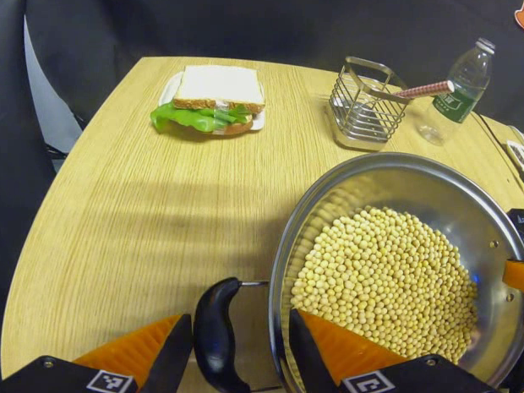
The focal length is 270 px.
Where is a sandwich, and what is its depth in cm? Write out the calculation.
Location: (216, 103)
Opposite edges: (173, 97), (264, 102)
Size in pixels = √((264 − 173)² + (102 − 97)²) = 91 px
Physical size ≈ 10.7 cm
Distance = focal length × physical size ÷ size in pixels = 270 × 10.7 ÷ 91 = 31.7 cm
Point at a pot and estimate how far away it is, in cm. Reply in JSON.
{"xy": [401, 181], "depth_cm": 22.4}
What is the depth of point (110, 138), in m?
0.31
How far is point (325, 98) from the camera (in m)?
0.41
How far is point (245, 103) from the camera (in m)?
0.30
